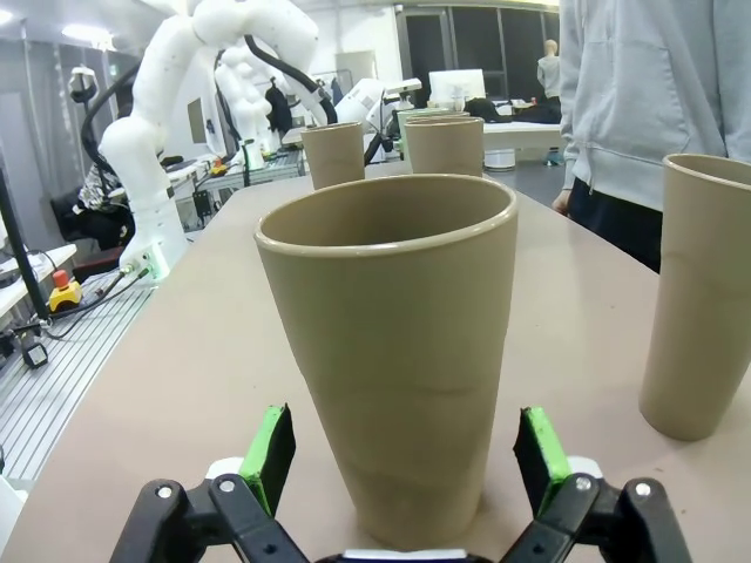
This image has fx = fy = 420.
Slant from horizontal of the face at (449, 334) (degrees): 85 deg
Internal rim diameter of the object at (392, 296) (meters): 0.083 meters
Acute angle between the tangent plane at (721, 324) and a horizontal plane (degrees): 86 deg
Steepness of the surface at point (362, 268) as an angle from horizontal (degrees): 87 deg
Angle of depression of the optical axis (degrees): 25 deg
